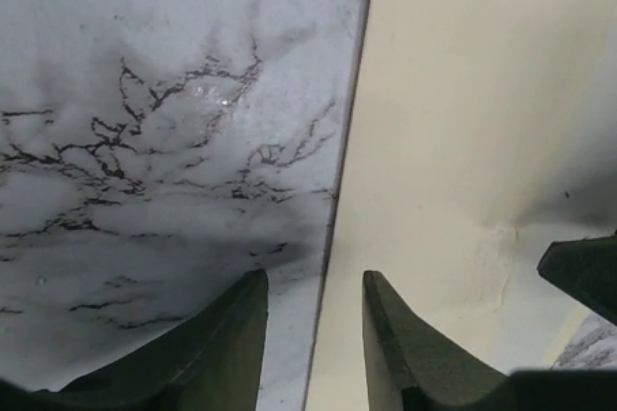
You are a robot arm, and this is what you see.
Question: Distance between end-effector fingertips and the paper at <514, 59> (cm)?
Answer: 9.1

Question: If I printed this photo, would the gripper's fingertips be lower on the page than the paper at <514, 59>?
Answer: yes

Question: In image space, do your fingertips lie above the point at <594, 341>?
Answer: yes

